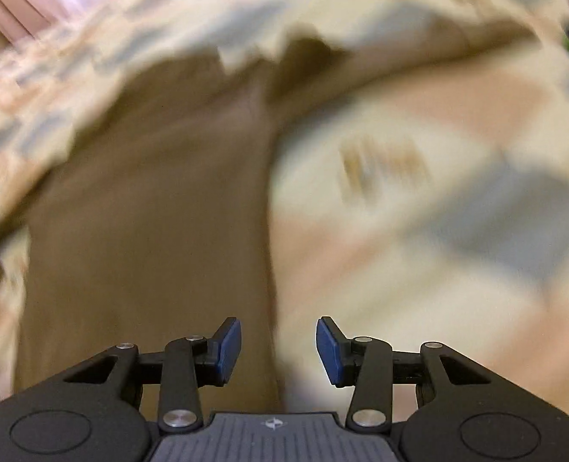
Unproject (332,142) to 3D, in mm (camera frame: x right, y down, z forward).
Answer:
(42, -78, 272)

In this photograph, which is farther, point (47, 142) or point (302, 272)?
point (47, 142)

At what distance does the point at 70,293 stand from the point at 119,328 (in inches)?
3.73

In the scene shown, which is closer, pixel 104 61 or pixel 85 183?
pixel 85 183

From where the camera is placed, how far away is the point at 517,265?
0.189 m

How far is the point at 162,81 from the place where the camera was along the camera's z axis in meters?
0.408

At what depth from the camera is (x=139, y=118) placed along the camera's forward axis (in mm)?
378

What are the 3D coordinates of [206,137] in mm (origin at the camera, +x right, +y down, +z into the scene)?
(-81, -99, 318)

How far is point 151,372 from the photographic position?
0.085 meters

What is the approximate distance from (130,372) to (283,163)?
0.752 ft

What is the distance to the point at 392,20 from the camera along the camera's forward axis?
337mm

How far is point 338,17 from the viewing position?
36.2 centimetres

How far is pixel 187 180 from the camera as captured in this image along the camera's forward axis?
296 mm

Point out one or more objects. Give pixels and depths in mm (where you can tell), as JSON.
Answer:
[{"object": "bedspread", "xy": [449, 219], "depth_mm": 218}, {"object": "brown garment", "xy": [150, 228], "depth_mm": 285}, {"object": "pink curtain", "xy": [9, 2]}]

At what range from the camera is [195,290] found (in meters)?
0.247

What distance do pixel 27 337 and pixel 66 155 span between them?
0.284 m

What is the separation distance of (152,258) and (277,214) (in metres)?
0.120

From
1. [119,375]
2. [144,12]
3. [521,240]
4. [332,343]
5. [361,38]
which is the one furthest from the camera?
[144,12]
